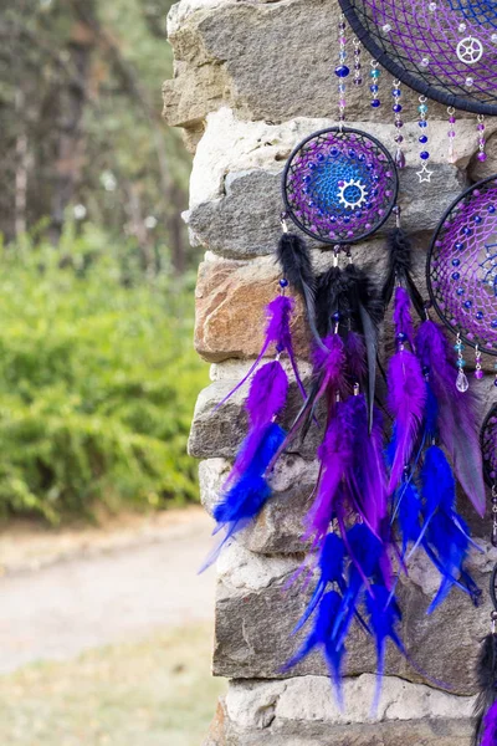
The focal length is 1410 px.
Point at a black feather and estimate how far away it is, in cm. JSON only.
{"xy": [367, 323], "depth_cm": 101.4}
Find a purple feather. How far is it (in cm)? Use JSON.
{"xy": [454, 413], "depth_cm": 101.9}
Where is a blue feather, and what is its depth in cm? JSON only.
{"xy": [246, 491], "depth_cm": 103.7}
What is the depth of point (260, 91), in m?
1.044
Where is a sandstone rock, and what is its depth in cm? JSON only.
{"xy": [257, 182], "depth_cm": 104.2}
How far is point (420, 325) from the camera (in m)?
1.032
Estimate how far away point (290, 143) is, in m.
1.043
